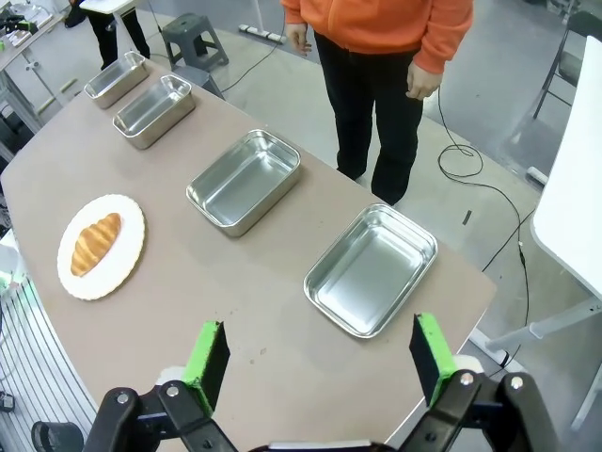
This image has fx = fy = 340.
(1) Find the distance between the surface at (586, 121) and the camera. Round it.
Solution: Its depth is about 61 cm.
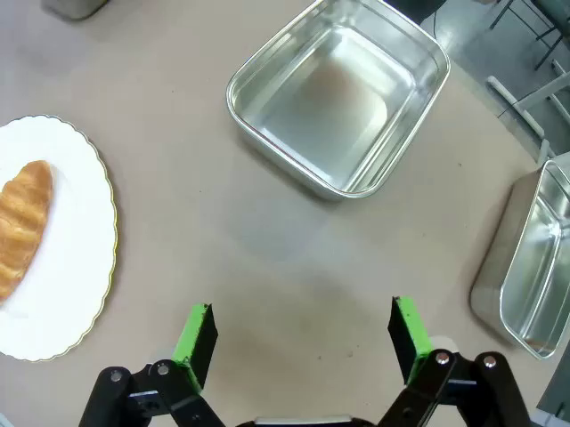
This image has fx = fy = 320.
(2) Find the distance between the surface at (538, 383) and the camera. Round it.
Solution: Its depth is about 27 cm.
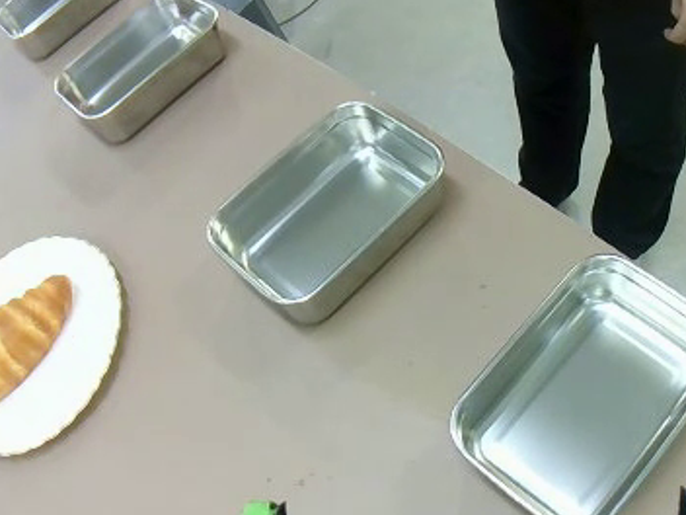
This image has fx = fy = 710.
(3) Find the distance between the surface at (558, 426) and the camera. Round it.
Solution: Its depth is about 48 cm.
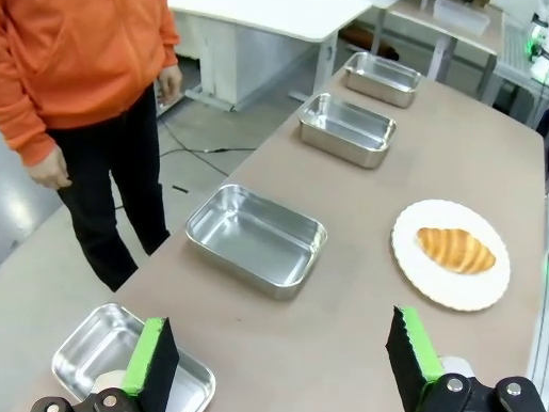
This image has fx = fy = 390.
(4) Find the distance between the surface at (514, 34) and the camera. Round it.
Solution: Its depth is about 193 cm.
